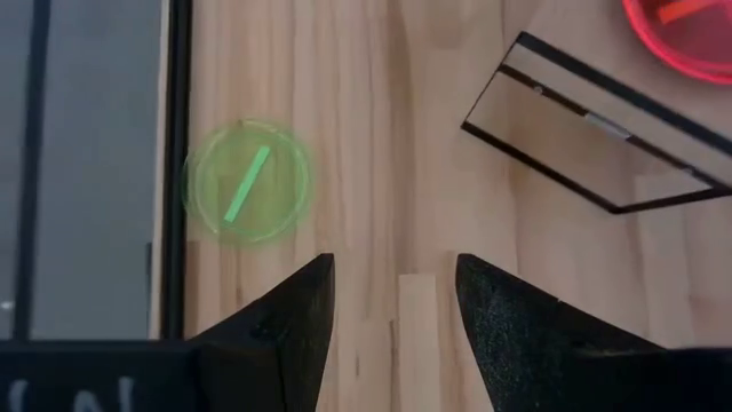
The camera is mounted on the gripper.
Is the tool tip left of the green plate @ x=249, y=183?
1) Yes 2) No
2) No
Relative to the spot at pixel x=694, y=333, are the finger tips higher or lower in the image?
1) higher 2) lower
1) higher
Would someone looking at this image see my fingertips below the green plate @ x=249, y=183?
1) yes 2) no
1) yes
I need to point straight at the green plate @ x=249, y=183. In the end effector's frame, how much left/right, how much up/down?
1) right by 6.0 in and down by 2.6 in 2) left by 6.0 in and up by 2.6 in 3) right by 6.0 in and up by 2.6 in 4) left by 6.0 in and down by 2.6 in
4) left by 6.0 in and down by 2.6 in
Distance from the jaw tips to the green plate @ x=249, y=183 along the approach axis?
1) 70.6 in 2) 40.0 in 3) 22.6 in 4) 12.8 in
4) 12.8 in
